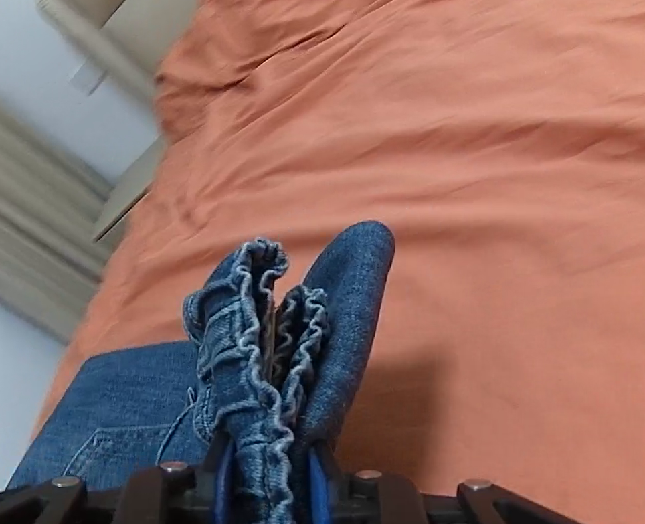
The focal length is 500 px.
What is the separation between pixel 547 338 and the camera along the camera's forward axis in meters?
0.24

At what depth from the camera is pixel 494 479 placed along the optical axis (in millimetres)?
216

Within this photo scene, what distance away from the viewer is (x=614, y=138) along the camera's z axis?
0.883ft

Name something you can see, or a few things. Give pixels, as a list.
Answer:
- bunched elastic waistband [261,347]

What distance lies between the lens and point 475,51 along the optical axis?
0.44 meters

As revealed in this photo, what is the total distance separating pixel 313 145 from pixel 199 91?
0.55 metres

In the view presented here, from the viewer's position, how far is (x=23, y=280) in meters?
1.22

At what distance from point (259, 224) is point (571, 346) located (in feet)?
1.11

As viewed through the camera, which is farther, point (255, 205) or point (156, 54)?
point (156, 54)

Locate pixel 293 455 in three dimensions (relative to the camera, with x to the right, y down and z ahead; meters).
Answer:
(-0.007, 0.049, 0.120)

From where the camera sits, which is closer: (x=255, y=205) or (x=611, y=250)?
(x=611, y=250)

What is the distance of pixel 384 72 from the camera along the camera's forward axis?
529 millimetres

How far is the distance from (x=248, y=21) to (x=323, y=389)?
2.813 ft

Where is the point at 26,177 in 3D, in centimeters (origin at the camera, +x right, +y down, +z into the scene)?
(-93.3, -30.3, 138.7)

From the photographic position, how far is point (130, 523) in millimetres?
67

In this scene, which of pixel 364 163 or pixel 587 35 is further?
pixel 364 163

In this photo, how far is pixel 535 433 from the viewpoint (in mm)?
217

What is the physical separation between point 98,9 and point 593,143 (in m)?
1.34
